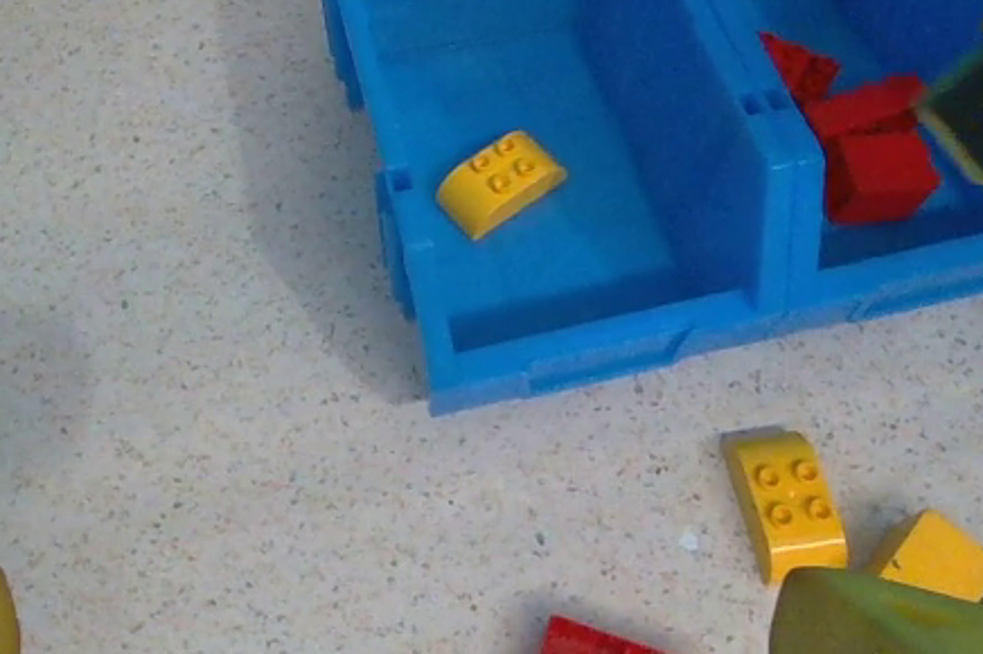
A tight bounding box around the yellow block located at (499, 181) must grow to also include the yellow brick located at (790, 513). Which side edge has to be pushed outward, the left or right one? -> right
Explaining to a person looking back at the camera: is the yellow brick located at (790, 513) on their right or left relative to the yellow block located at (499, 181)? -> left
